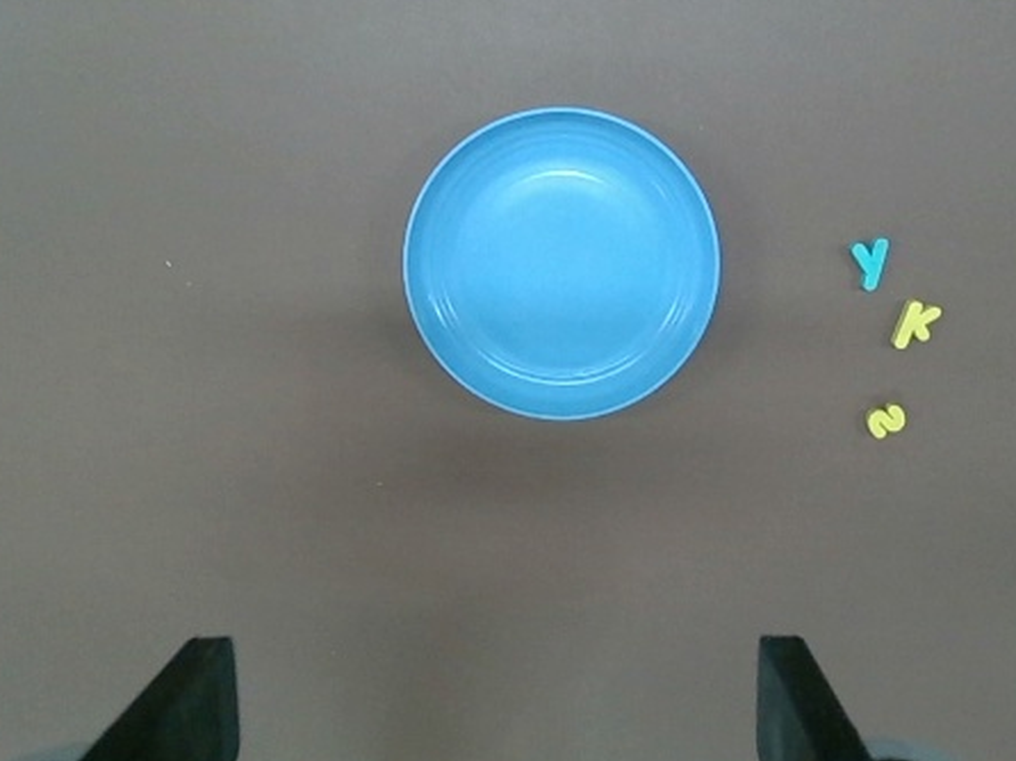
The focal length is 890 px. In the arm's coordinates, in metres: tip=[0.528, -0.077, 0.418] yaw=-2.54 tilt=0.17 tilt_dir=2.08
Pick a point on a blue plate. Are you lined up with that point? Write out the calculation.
Blue plate: at (563, 263)
Spot straight below the gripper: (549, 254)
Offset right in the picture: about 0.009 m
Offset up in the picture: about -0.006 m
Picture right, in the arm's axes = (cos(yaw), sin(yaw)) = (cos(-2.54), sin(-2.54)) = (-0.824, -0.566)
Picture up, in the arm's axes = (-sin(yaw), cos(yaw)) = (0.566, -0.824)
Move = offset right * picture right + offset up * picture up = 0.009 * (-0.824, -0.566) + (-0.006) * (0.566, -0.824) = (-0.011, 0.000) m
New position = tip + move = (0.528, -0.077) + (-0.011, 0.000) = (0.517, -0.077) m
Distance to move = sqrt((-0.011)^2 + 0.000^2) = 0.011 m
Lined up (within 0.02 m)? 0.011 < 0.02, so yes
